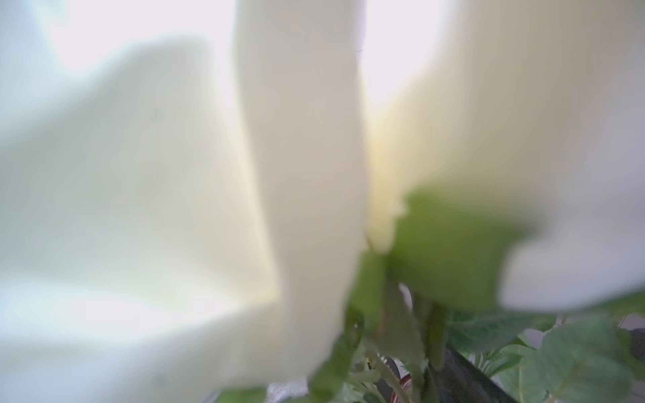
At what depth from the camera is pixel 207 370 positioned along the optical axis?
0.197ft

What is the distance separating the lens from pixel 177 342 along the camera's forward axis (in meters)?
0.065

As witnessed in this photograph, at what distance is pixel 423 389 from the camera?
0.069 meters

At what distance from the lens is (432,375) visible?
0.070 metres

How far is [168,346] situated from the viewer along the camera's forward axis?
0.211 feet

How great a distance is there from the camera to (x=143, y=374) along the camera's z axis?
0.207 ft
